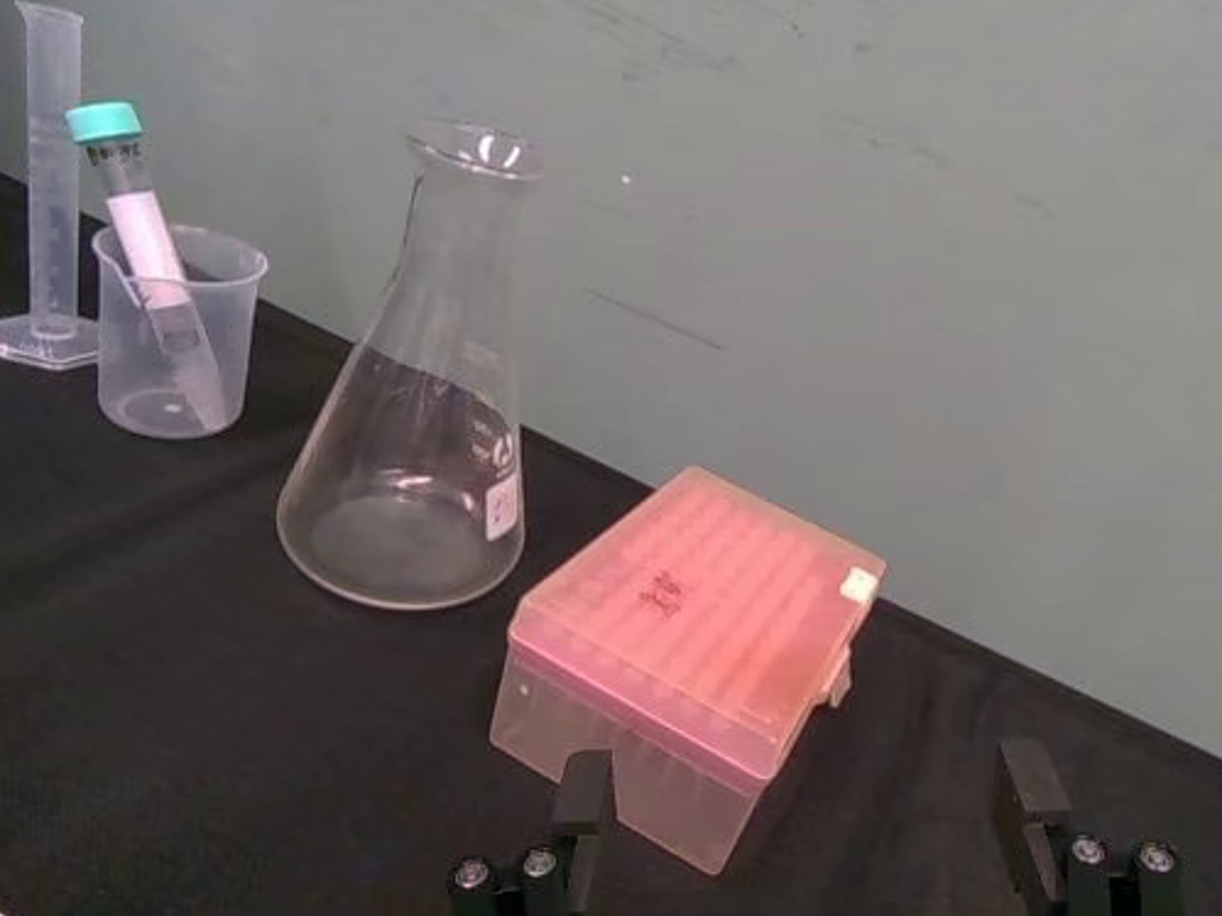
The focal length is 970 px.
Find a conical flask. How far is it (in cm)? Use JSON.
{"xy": [400, 508], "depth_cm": 30.9}
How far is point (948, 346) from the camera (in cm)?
62.9
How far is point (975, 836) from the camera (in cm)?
31.8
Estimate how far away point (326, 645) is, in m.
0.299
